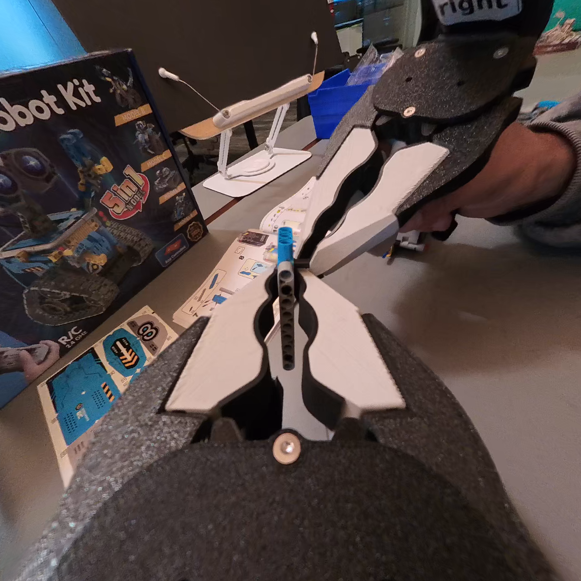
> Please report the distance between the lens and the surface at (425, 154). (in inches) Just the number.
5.0
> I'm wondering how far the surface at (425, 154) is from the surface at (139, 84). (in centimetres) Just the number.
30.4
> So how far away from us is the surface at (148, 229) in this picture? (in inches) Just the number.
12.5
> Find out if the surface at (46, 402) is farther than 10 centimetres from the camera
yep
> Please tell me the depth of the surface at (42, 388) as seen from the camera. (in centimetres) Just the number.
25.6
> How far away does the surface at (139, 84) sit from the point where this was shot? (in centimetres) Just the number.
25.9
